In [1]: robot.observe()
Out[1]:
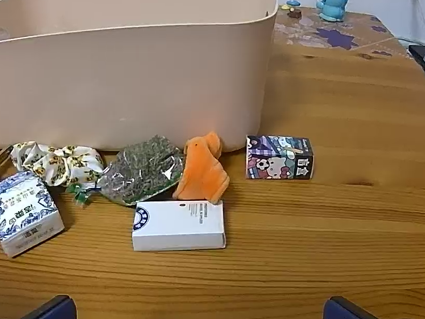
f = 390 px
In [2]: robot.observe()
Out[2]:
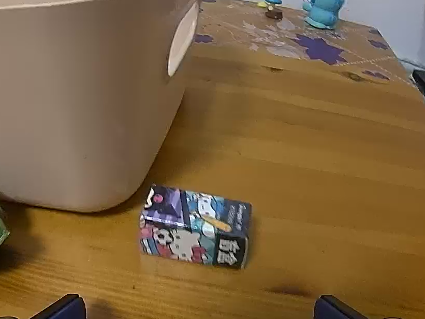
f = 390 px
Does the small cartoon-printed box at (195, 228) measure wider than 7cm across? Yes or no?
No.
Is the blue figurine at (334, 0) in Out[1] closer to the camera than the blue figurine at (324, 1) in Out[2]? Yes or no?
No.
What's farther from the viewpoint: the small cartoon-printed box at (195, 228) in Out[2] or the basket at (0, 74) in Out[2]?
small cartoon-printed box
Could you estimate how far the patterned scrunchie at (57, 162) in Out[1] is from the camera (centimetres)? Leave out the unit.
27.8
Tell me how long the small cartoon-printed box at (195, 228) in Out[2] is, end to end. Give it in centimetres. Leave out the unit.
5.1
